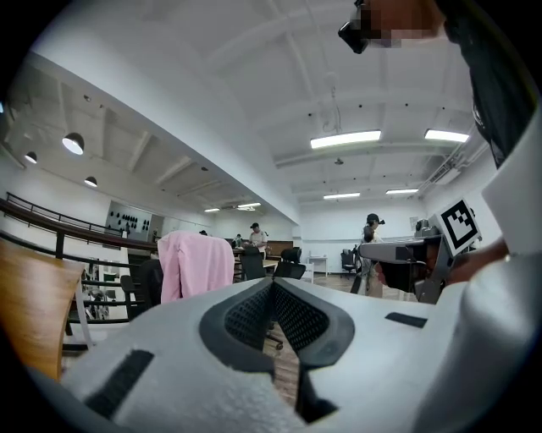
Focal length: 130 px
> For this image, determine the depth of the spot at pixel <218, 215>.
6.90 m
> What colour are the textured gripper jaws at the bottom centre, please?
The gripper jaws are black or dark grey.
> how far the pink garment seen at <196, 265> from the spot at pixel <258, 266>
1.84 m
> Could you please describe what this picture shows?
It is a wide-angle view past a gripper's dark jaws into a bright, white-walled workspace with desks, chairs and a few people in the background.
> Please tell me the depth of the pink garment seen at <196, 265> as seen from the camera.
0.50 m
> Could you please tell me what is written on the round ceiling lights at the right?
The ceiling lights at the right are actually long and rectangular, and no writing is visible on them.
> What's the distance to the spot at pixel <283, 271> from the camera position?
1.61 m
